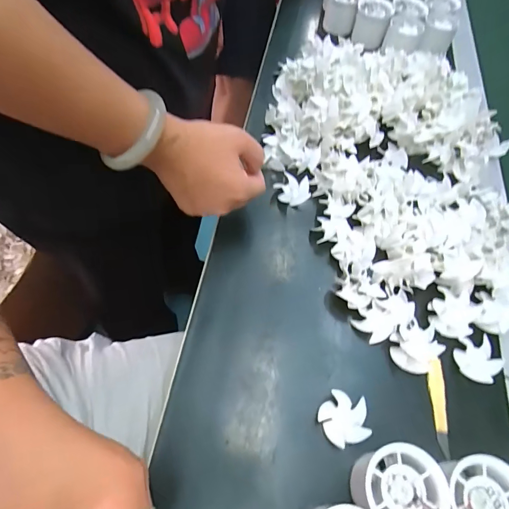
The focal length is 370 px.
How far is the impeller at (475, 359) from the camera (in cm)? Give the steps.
Edge pixels: (464, 338), (492, 384)
Actual span ≈ 5.0 cm
Span in pixels = √((492 - 464)² + (384 - 338)²) = 54 px
Distance from the camera = focal length × actual span / span in pixels = 370 × 5.0 / 54 = 34.3 cm
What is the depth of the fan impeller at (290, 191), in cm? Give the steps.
Edge pixels: (273, 187), (309, 187)
Actual span ≈ 4.3 cm
Span in pixels = 309 - 273 = 36 px
Distance from the camera = focal length × actual span / span in pixels = 370 × 4.3 / 36 = 44.2 cm
